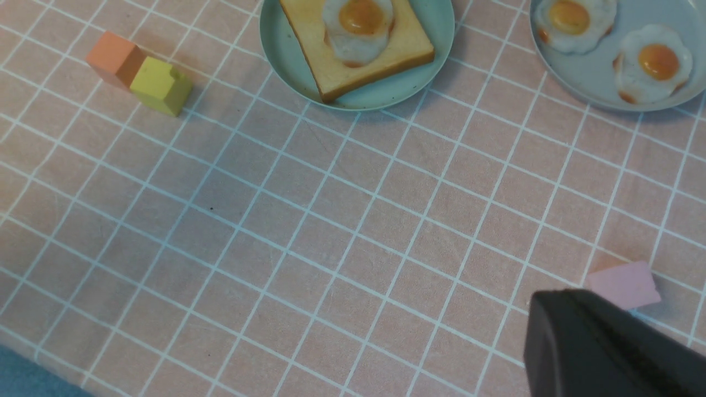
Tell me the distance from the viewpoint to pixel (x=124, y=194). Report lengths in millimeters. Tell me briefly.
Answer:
The camera depth at pixel (x=124, y=194) is 458 mm.
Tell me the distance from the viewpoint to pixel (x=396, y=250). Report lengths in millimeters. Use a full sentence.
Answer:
Seen from the camera, pixel (x=396, y=250) lies at a depth of 440 mm.
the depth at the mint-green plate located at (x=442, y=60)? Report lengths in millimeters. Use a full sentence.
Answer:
The camera is separated from the mint-green plate located at (x=442, y=60) by 483 mm.
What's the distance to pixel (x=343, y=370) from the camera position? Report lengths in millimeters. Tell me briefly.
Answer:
Along the camera's viewing axis, pixel (x=343, y=370) is 412 mm out.
